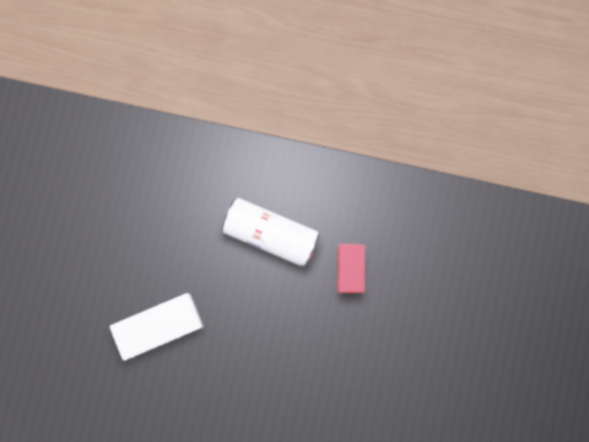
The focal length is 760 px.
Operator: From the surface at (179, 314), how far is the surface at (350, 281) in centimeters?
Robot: 24 centimetres
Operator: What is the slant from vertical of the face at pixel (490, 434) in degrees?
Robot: 90°
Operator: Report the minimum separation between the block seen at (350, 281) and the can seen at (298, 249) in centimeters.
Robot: 3 centimetres
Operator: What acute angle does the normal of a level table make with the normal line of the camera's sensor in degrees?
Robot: 6°
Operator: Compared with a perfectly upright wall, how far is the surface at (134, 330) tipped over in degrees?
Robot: 90°
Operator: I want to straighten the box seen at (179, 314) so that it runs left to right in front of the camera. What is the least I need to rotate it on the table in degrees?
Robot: 23°
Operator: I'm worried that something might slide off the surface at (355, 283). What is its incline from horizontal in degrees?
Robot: 0°
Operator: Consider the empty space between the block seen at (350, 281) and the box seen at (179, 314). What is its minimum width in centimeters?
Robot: 20 centimetres
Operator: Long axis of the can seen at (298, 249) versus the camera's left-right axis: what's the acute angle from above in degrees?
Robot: 23°
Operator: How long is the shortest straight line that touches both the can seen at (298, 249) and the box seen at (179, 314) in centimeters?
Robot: 10 centimetres
